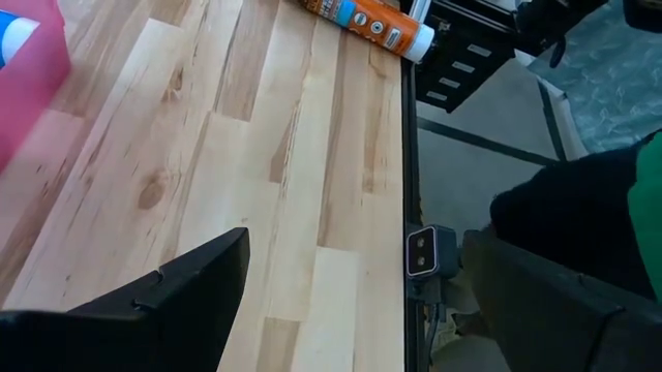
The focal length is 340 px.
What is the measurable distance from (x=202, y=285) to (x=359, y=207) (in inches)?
11.70

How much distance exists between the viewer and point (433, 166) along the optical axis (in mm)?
1616

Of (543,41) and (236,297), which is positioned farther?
(543,41)

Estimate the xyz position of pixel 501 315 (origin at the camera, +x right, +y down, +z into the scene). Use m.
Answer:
(0.044, 0.033, 0.088)

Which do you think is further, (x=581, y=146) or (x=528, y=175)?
(x=581, y=146)

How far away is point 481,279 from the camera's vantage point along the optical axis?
3.79 inches

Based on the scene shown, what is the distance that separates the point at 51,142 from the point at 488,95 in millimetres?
2150

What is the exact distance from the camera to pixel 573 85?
7.182 ft

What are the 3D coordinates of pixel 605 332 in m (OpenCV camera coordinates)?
(0.048, 0.025, 0.059)

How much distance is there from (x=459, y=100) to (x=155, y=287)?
0.755 meters

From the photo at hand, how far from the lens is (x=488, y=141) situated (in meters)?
1.837

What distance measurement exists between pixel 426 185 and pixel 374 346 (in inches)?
51.56

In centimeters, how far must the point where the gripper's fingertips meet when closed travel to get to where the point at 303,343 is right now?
21.7

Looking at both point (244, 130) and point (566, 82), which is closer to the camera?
point (244, 130)

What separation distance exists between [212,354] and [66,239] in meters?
0.258

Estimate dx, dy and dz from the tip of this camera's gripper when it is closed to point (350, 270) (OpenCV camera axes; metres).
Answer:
(0.006, 0.061, 0.223)

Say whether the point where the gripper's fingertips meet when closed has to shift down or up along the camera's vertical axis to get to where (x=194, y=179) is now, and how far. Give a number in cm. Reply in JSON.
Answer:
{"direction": "up", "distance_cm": 2.8}

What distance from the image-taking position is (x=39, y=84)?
0.932 feet

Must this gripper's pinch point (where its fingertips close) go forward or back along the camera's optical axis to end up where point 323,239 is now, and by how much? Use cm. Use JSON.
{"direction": "forward", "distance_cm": 22.7}

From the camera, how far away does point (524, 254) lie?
0.085 meters

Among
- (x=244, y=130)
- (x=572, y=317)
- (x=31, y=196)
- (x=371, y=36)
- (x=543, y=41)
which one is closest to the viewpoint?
(x=572, y=317)

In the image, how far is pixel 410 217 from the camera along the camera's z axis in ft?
1.242

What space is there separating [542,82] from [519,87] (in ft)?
0.881

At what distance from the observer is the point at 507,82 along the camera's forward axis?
7.007ft

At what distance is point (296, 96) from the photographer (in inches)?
15.82

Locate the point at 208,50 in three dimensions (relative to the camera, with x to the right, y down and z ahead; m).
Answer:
(-0.146, -0.162, 0.388)

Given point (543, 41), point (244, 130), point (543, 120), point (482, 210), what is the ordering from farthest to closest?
point (543, 120), point (482, 210), point (543, 41), point (244, 130)
